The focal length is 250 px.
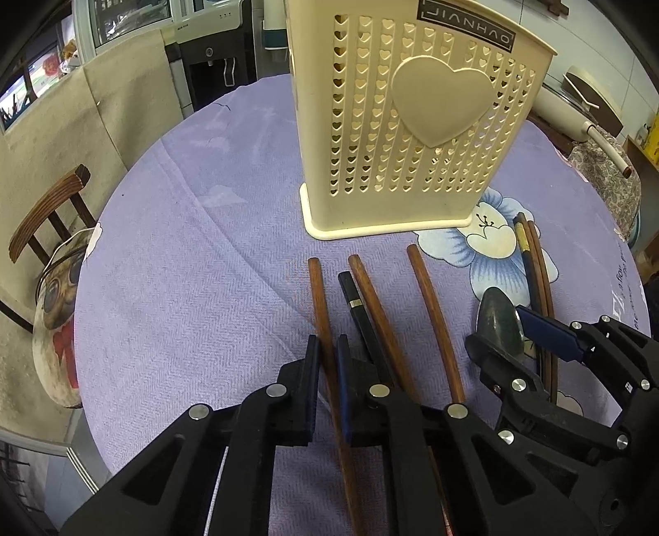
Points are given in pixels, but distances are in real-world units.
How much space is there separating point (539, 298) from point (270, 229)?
0.205 metres

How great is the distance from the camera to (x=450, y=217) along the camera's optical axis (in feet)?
0.555

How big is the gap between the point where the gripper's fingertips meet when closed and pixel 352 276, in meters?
0.043

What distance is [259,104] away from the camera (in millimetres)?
288

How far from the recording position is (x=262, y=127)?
0.250 metres

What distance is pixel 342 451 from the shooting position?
10.0 centimetres

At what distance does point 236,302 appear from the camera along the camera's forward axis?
0.141 m

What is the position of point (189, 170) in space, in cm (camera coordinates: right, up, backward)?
(-14.2, 10.9, -21.2)

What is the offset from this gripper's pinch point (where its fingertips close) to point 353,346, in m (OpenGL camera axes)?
(0.013, -0.001, 0.002)

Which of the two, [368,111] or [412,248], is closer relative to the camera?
[368,111]

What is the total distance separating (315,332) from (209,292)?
7.1cm

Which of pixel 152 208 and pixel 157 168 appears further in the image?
pixel 157 168

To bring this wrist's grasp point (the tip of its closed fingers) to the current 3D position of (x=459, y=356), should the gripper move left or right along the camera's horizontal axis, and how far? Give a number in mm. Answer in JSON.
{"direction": "right", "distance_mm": 75}

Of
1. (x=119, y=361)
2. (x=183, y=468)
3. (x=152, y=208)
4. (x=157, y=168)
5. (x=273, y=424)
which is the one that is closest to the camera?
(x=183, y=468)

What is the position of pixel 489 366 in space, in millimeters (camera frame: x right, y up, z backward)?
(78, -43, -100)

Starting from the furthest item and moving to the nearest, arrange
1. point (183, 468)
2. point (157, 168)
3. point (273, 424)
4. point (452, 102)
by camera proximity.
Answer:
point (157, 168)
point (452, 102)
point (273, 424)
point (183, 468)

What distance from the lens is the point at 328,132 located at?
0.100 meters

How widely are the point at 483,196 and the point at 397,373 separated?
7.23 inches

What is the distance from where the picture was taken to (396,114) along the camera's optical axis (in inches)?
3.73

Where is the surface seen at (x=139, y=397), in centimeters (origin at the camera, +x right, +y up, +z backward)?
(-11.4, -7.2, -10.6)

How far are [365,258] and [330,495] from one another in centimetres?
13.7

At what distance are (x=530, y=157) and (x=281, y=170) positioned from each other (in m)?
0.353

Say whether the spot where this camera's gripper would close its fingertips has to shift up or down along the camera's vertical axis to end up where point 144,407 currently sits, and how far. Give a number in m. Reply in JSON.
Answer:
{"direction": "down", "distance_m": 0.041}

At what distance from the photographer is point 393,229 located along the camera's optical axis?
0.167 meters

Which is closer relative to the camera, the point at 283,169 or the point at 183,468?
the point at 183,468

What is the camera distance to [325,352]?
125 millimetres

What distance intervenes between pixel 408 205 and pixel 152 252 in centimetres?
18.9
